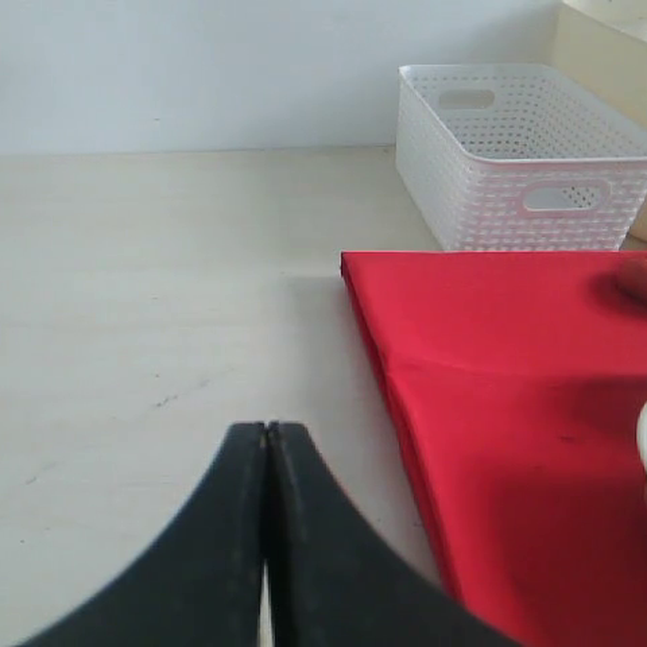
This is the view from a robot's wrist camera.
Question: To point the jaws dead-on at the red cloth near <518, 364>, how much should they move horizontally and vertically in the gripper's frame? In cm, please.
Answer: 14.6 right; 10.4 down

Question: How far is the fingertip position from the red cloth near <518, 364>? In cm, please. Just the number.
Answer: 30.7

